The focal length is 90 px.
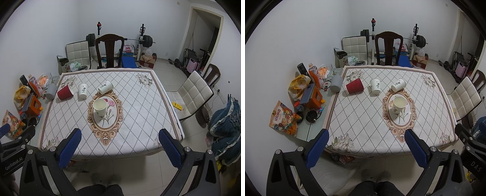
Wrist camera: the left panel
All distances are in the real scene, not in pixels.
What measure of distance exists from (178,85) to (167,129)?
192.9 centimetres

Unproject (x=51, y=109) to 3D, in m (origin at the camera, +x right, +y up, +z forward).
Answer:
(-0.484, -0.051, 0.536)

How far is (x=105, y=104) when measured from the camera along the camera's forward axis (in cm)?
48.2

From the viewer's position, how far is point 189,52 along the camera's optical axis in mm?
2027

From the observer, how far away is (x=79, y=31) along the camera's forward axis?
1583 millimetres

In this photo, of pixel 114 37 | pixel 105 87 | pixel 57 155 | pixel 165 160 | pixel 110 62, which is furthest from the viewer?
pixel 110 62

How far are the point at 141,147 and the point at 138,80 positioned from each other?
20.98 inches

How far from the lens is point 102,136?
1.518ft

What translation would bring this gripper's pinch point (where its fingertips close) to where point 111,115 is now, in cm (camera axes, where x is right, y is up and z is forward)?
(-5.0, -4.2, 41.3)

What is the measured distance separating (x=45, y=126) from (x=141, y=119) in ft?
2.072

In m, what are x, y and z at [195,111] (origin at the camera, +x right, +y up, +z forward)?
(0.910, -0.111, 0.833)

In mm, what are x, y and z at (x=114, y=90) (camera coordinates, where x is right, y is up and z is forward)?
(-41, 89, 668)

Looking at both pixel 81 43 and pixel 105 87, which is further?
pixel 81 43

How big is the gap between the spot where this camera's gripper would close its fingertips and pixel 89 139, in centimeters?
39.0

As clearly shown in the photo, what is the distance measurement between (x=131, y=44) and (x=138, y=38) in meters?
0.326

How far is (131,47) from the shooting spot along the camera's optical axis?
2.000 metres

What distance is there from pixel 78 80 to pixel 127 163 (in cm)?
106.4

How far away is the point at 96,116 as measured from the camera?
53.1cm

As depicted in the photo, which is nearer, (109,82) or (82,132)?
(82,132)

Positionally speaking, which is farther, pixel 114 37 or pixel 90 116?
pixel 114 37

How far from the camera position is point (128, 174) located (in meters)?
0.863

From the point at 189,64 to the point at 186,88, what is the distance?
1.946 metres

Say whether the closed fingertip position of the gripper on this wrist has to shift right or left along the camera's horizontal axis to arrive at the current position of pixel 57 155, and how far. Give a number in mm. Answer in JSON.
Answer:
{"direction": "left", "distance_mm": 59}

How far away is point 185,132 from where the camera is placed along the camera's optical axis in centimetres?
118.2

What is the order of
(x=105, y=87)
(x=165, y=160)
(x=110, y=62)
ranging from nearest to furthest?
(x=105, y=87) → (x=165, y=160) → (x=110, y=62)

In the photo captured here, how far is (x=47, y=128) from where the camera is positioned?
1.472 ft

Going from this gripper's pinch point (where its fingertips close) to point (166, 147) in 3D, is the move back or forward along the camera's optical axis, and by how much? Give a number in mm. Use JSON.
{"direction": "back", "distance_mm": 42}
